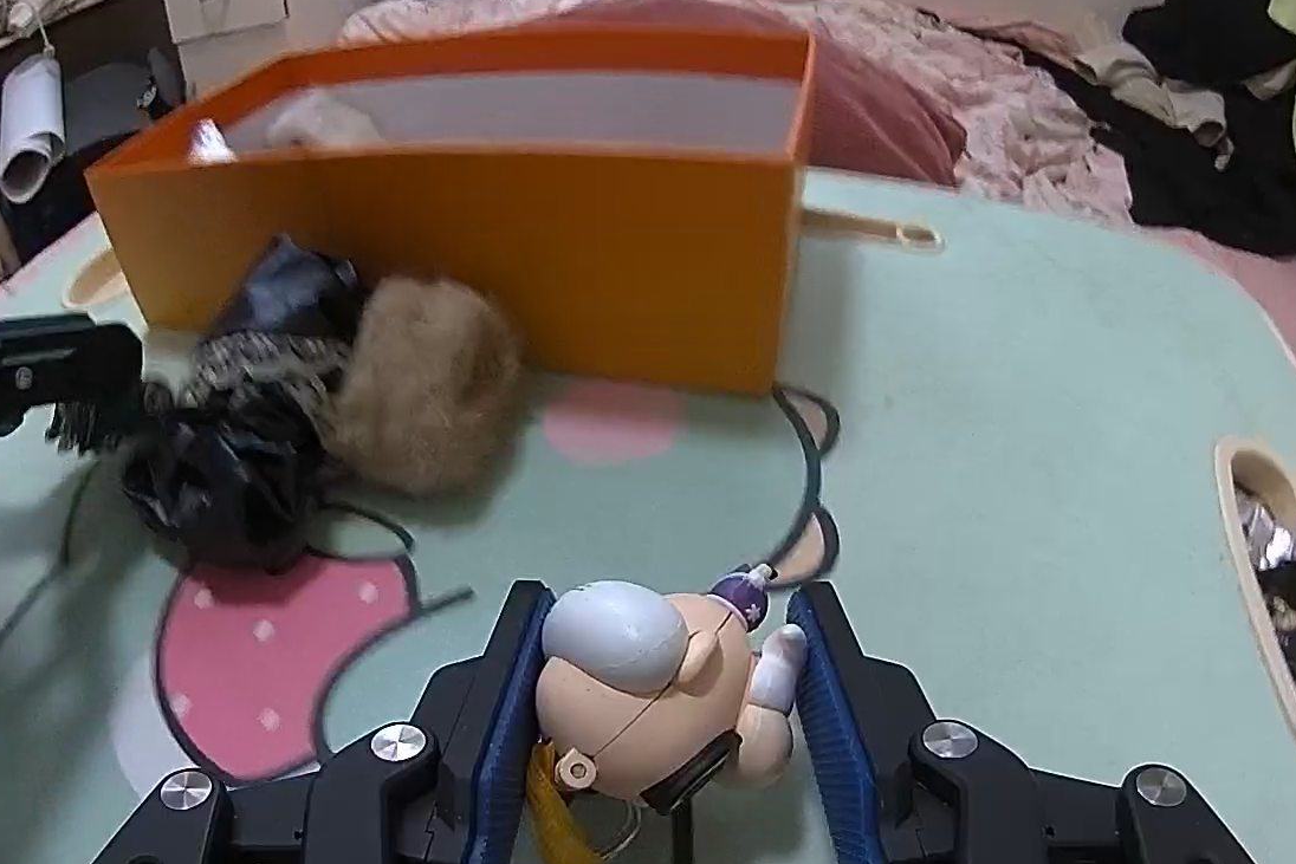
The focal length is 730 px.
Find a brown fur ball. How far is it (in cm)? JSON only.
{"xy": [422, 414], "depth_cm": 16.1}
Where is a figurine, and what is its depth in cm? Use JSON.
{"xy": [659, 697], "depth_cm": 9.0}
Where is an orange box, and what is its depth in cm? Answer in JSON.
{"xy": [607, 180], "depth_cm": 16.4}
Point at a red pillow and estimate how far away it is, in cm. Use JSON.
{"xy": [876, 127], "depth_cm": 33.6}
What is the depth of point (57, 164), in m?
1.148
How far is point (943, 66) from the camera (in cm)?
89.4
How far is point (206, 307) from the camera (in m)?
0.227
